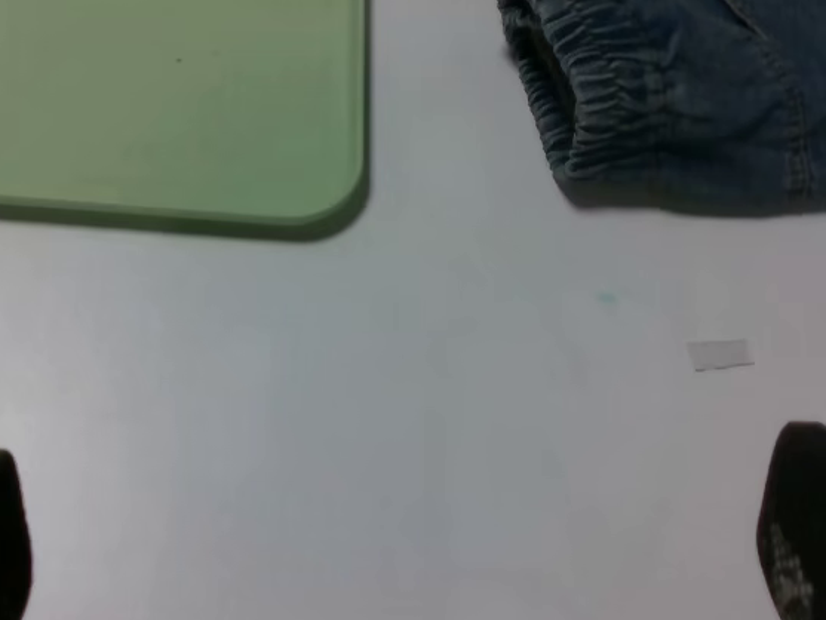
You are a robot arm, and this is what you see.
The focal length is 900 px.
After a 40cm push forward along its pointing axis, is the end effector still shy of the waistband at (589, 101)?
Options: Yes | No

No

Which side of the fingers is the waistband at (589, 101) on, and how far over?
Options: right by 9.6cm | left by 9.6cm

right by 9.6cm

